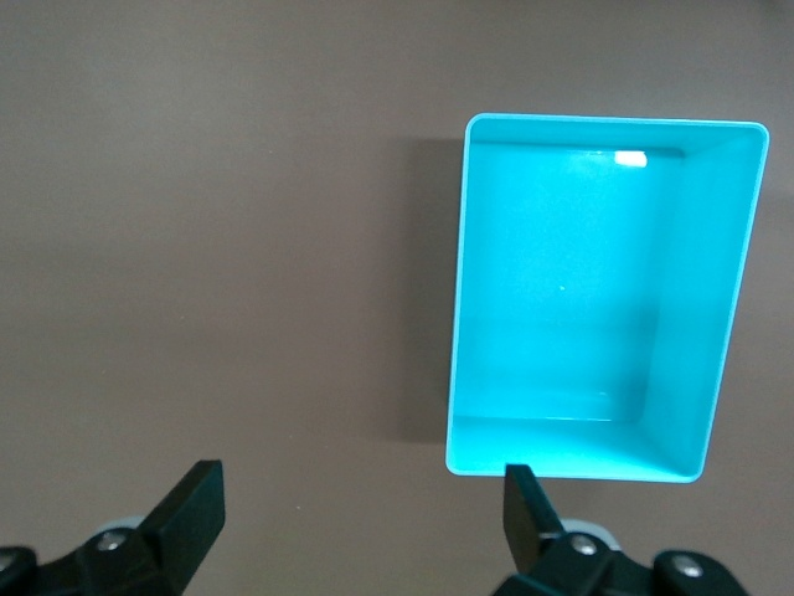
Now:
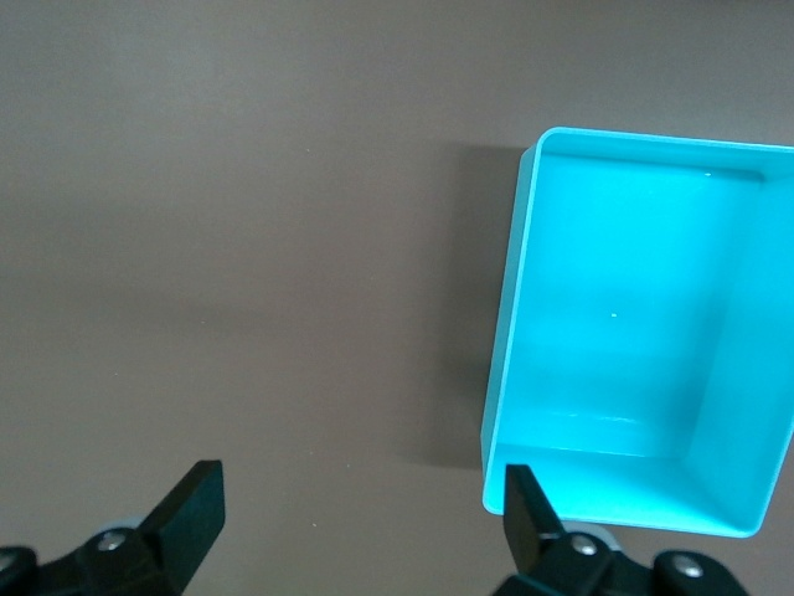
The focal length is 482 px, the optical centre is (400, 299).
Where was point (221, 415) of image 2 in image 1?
[202, 405]
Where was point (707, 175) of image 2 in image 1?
[630, 154]
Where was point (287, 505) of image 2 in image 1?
[269, 491]
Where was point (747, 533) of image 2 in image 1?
[692, 478]
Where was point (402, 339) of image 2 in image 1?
[367, 323]
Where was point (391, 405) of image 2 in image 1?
[361, 386]
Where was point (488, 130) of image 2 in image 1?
[431, 125]
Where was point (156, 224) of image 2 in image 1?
[134, 227]
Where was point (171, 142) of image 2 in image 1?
[145, 151]
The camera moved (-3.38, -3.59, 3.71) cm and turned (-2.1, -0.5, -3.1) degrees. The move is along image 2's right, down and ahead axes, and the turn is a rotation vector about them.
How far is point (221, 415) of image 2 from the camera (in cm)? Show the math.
Same point in image 1: (202, 405)
Lens distortion: small
Without the rotation = (202, 405) rotated by (2.1, 0.5, 3.1) degrees = (203, 376)
Parallax in y = 376 − 415 = -39 px
Pixels from centre = 376 − 299 = 77 px
Depth = (focal length × move down − pixels from centre × move ahead) / parallax = (482 × (-3.59) − 77 × 3.71) / (-39) = (-1730.38 − 285.67) / (-39) = -2016.05 / (-39) = 51.7 cm
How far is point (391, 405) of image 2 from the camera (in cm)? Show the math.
Same point in image 1: (361, 386)
Lens distortion: small
Without the rotation = (361, 386) rotated by (2.1, 0.5, 3.1) degrees = (361, 366)
Parallax in y = 366 − 405 = -39 px
Pixels from centre = 366 − 299 = 67 px
Depth = (focal length × move down − pixels from centre × move ahead) / parallax = (482 × (-3.59) − 67 × 3.71) / (-39) = (-1730.38 − 248.57) / (-39) = -1978.95 / (-39) = 50.7 cm
